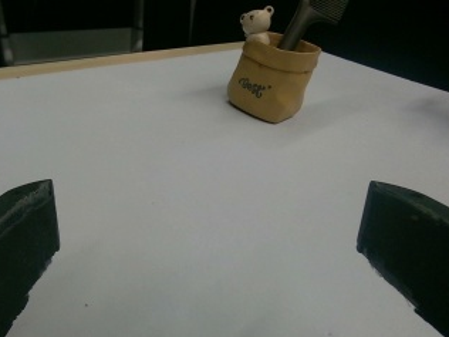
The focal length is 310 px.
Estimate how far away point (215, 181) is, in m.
0.245
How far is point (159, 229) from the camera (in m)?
0.196
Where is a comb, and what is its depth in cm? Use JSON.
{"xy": [326, 14], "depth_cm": 30.9}
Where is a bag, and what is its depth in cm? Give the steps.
Pixel: (273, 71)
Edge pixels: (256, 117), (280, 50)
Apparent size = sqrt((280 - 256)^2 + (117 - 50)^2) = 71 px
Actual size: about 7.2 cm
Distance = focal length * actual size / apparent size = 310 * 7.2 / 71 = 31.4 cm
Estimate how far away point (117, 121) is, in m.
0.299
